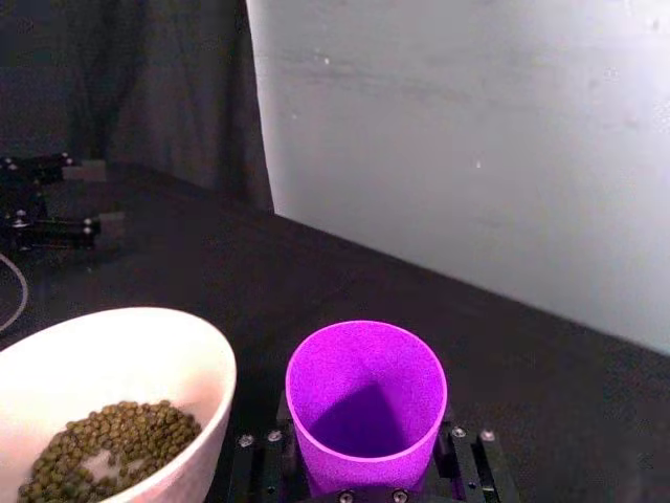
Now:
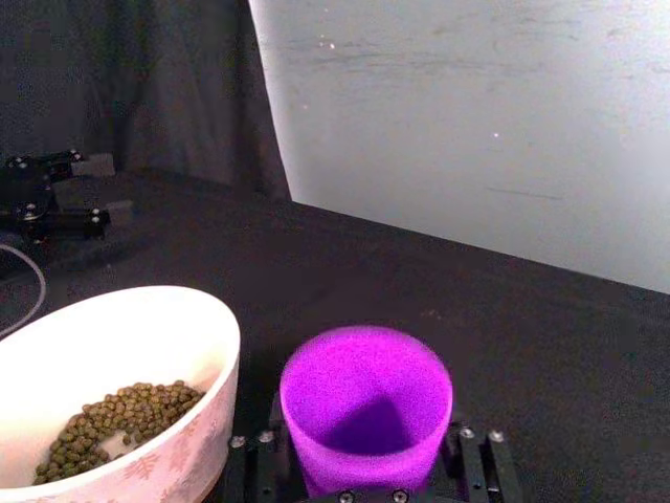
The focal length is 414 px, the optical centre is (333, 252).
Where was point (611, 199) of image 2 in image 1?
[580, 236]
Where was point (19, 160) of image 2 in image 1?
[8, 161]
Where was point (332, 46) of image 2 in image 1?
[326, 61]
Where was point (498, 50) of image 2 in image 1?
[487, 86]
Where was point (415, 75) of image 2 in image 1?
[405, 100]
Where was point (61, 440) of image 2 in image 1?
[44, 459]
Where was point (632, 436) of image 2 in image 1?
[590, 476]
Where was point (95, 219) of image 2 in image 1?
[87, 230]
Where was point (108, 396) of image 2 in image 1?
[93, 414]
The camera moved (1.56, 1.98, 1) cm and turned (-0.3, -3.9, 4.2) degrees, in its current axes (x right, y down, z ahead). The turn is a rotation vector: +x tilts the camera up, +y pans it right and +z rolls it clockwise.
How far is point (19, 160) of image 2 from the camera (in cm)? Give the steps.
Same point in image 1: (8, 161)
Lens distortion: small
Corrected for the turn = (8, 161) rotated by (0.3, 3.9, -4.2) degrees = (46, 185)
Shift in x = 46 − 19 = 27 px
Pixels from centre = 46 − 333 = -287 px
Depth = (focal length × move right − pixels from centre × move ahead) / shift = (414 × 1.56 − (-287) × 1) / 27 = (645.84 − (-287)) / 27 = 932.84 / 27 = 34.5 cm
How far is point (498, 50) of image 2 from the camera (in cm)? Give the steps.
Same point in image 1: (487, 86)
Lens distortion: small
Corrected for the turn = (487, 86) rotated by (0.3, 3.9, -4.2) degrees = (507, 67)
Shift in y = 67 − 50 = 17 px
Pixels from centre = 67 − 252 = -185 px
Depth = (focal length × move down − pixels from centre × move ahead) / shift = (414 × 1.98 − (-185) × 1) / 17 = (819.72 − (-185)) / 17 = 1004.72 / 17 = 59.1 cm
